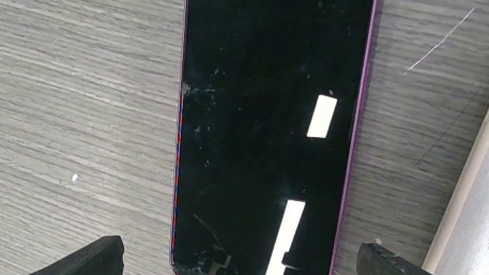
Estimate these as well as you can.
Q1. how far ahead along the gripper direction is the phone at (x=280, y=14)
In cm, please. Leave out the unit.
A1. 7.1

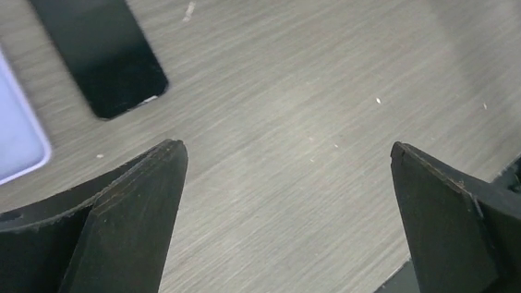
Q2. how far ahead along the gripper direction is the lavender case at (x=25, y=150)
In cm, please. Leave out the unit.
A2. 8.0

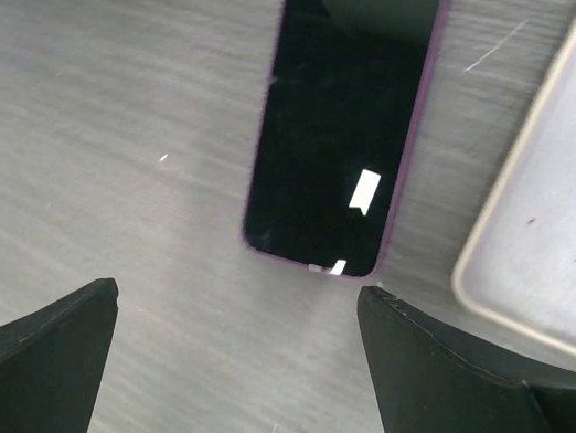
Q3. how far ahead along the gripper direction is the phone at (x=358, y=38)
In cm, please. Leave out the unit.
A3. 11.4

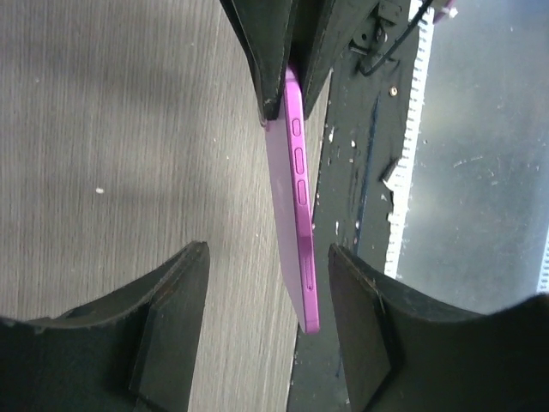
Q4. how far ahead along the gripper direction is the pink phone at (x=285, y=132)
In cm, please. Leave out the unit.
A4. 3.4

